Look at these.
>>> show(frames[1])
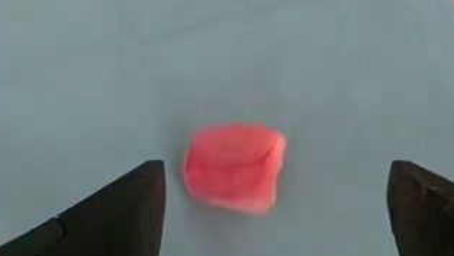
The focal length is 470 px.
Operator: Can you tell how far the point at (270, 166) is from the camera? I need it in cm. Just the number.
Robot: 12.8
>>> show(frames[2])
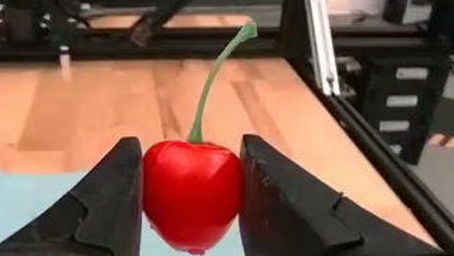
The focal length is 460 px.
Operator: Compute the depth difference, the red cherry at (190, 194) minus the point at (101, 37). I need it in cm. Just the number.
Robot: -49.9
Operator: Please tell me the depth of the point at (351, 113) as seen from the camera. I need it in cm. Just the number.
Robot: 52.9
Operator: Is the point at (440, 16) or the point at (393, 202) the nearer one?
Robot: point at (393, 202)
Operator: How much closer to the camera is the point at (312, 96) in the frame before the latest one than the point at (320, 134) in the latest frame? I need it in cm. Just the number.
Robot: 33.5
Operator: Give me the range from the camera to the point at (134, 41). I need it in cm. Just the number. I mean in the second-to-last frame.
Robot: 15.6
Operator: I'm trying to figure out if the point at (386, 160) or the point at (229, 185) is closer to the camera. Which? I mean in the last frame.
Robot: point at (229, 185)
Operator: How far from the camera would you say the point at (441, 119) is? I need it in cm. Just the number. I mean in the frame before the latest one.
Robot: 15.1
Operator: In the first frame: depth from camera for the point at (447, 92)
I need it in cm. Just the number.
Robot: 15.3
